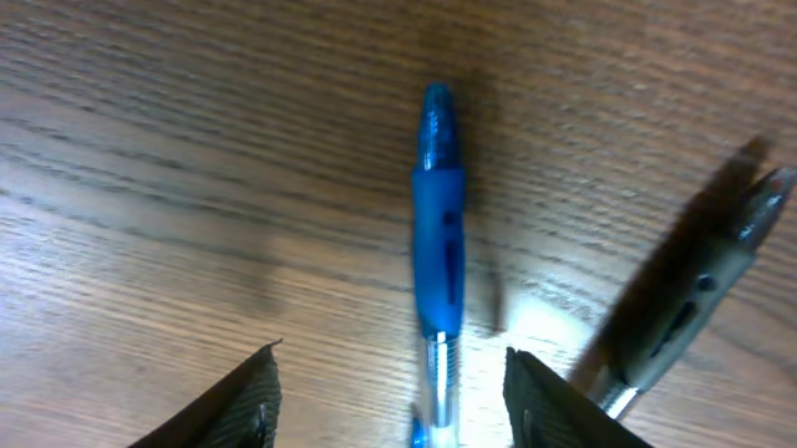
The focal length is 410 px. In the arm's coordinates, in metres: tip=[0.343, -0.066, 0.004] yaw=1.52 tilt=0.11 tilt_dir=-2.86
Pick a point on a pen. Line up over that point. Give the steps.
Pen: pixel (654, 344)
Where the gripper would land: (396, 333)
Gap right in the image ≈ 0.061 m
Gap up in the image ≈ 0.006 m, after correcting for the viewing angle (in raw pixels, the point is below the landing spot)
Image right, in the arm's axes = (cos(yaw), sin(yaw)) = (cos(1.52), sin(1.52)) = (0.051, 0.999)
Image up, in the arm's axes = (-sin(yaw), cos(yaw)) = (-0.999, 0.051)
Move = gap right × image right + gap up × image up = 0.061 × (0.051, 0.999) + 0.006 × (-0.999, 0.051) = (-0.003, 0.061) m
New position = tip + move = (0.343, -0.066) + (-0.003, 0.061) = (0.340, -0.005) m
Length of the move = √((-0.003)² + 0.061²) = 0.061 m
Already lined up (within 0.02 m)? 0.061 ≥ 0.02, so no
